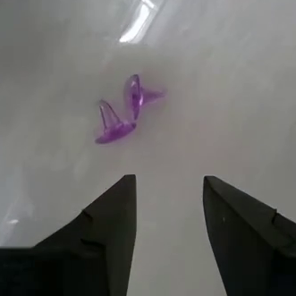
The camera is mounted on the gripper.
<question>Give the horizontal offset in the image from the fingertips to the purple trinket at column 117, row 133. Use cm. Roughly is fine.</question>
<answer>left by 3</answer>
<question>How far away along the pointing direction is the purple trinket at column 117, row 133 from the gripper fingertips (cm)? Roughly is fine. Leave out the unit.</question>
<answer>7</answer>
